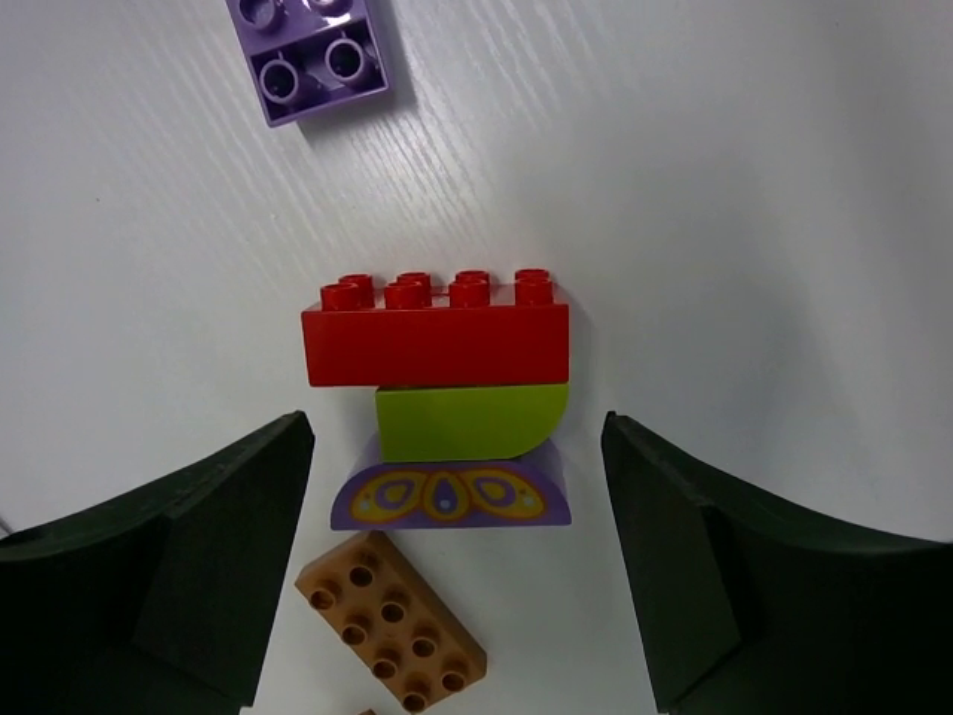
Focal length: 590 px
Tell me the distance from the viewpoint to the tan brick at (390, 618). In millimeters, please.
186 mm
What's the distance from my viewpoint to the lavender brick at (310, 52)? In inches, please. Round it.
5 in
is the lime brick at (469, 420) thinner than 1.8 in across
yes
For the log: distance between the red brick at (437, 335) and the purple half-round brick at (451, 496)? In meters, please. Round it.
0.04 m
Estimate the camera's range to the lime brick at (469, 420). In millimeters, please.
144 mm
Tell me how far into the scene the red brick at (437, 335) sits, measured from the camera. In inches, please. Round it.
5 in
